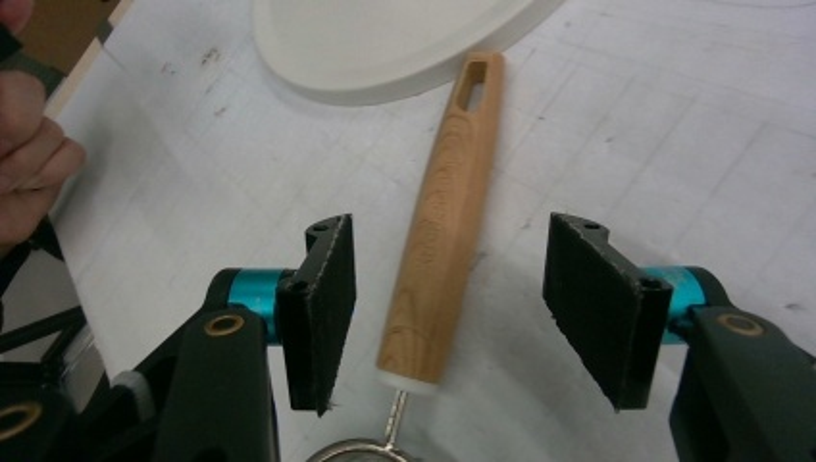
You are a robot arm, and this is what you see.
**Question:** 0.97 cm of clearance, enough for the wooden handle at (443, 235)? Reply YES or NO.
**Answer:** NO

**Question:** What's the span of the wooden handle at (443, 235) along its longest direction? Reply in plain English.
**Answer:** A ruler laid along the wooden handle at (443, 235) would read about 12 cm.

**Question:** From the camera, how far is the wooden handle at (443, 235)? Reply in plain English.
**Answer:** The camera depth at the wooden handle at (443, 235) is 14 cm.

